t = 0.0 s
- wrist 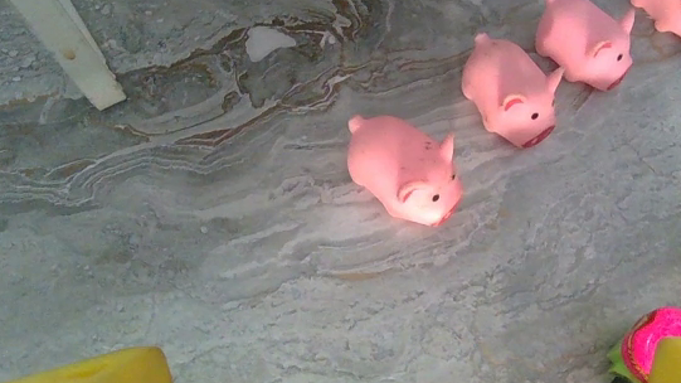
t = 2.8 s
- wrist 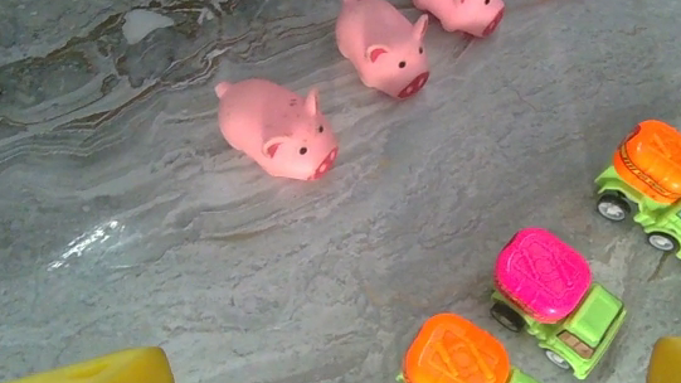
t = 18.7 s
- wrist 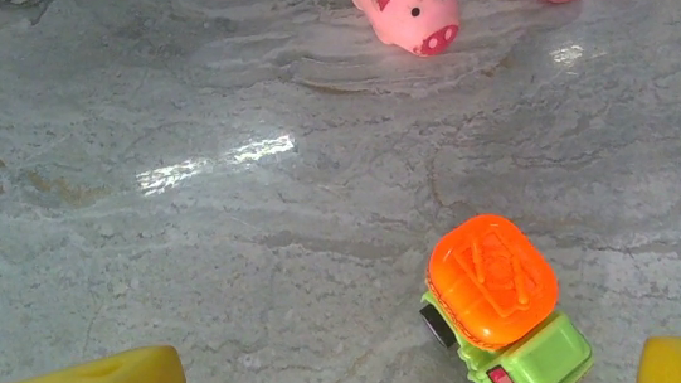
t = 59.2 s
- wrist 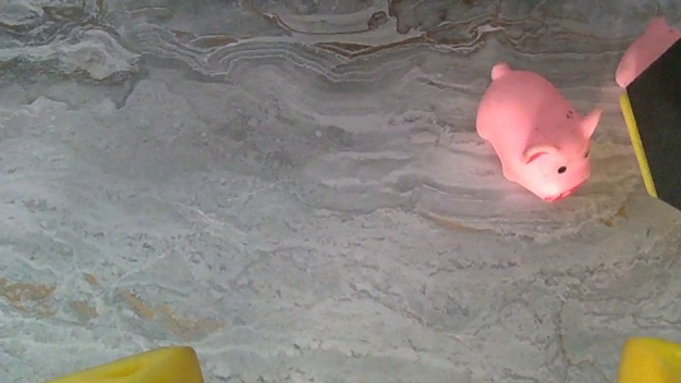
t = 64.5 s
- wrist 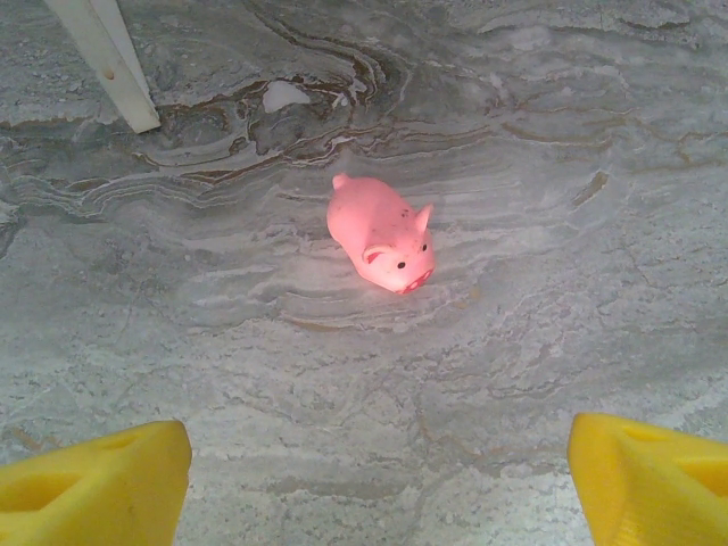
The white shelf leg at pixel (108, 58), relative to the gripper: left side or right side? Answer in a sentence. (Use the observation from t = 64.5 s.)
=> Relative to the end effector, the white shelf leg at pixel (108, 58) falls on the left.
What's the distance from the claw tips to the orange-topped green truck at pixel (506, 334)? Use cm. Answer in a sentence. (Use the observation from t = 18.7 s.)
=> The Euclidean distance from the gripper fingertips to the orange-topped green truck at pixel (506, 334) is 2.9 cm.
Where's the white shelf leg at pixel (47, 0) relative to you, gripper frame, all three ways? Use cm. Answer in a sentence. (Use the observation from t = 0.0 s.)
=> The displacement from the fingertips to the white shelf leg at pixel (47, 0) in the end-effector frame is 11.1 cm to the left, 5.8 cm up and 9.0 cm forward.
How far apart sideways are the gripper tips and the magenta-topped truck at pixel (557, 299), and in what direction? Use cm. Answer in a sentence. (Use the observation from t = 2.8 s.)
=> Compared with the fingertips, the magenta-topped truck at pixel (557, 299) sits off to the side by 4.8 cm to the right.
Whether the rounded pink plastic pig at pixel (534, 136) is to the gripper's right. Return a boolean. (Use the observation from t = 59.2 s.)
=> true
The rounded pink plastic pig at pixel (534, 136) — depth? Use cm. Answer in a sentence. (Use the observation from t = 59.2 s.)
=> The camera depth at the rounded pink plastic pig at pixel (534, 136) is 16.2 cm.
